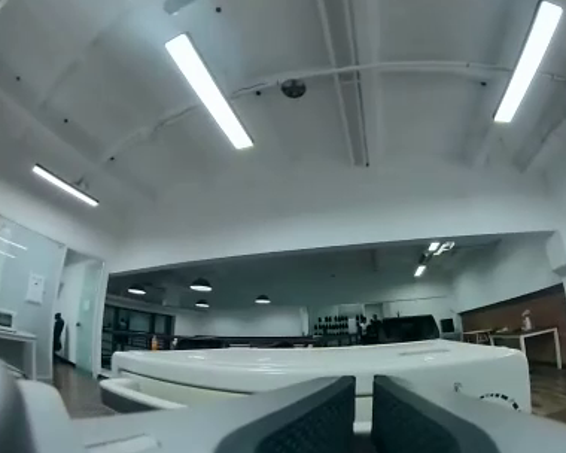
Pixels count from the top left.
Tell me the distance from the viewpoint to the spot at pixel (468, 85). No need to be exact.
170 cm
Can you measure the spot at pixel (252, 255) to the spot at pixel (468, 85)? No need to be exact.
337 cm
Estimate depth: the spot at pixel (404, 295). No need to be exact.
397 cm
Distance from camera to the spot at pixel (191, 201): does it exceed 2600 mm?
yes
